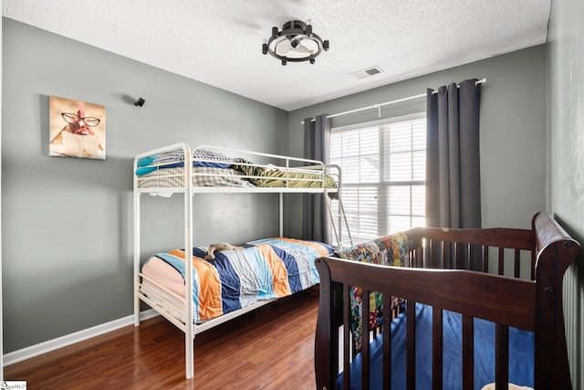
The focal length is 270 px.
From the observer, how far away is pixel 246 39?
2098 mm

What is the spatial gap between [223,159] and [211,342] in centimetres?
143

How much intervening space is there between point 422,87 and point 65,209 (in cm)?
339

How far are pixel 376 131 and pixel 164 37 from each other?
2.27 metres

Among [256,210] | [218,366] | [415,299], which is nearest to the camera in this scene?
[415,299]

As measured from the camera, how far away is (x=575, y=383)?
89cm

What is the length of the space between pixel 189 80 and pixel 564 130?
2.97 m

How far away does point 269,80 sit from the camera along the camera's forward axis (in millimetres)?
2887

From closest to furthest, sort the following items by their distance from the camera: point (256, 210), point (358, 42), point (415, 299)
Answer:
1. point (415, 299)
2. point (358, 42)
3. point (256, 210)

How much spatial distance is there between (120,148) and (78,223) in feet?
2.30

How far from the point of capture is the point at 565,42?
1196mm

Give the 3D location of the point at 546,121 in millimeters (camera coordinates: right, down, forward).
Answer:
(1947, -559, 2055)

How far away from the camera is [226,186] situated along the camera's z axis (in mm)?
2016

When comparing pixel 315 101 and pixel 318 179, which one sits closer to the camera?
pixel 318 179

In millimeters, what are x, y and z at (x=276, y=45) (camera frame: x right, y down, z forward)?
(-115, -1075, 1926)

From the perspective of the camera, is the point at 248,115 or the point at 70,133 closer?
the point at 70,133

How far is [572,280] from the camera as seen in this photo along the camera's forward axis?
98 cm

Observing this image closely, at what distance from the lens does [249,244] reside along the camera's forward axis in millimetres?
3094

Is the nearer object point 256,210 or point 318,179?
point 318,179

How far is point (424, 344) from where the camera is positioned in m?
1.18

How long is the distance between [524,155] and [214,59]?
2.76 meters

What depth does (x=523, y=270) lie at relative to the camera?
219 cm

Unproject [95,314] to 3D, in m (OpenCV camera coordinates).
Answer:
(-1.64, 1.00, 2.23)
